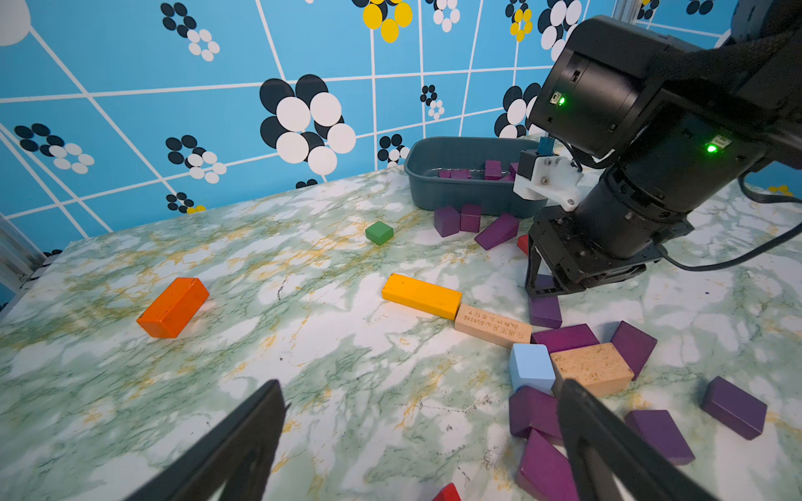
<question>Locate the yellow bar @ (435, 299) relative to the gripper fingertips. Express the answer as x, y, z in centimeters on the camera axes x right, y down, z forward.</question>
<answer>(2.4, 1.9, 22.4)</answer>
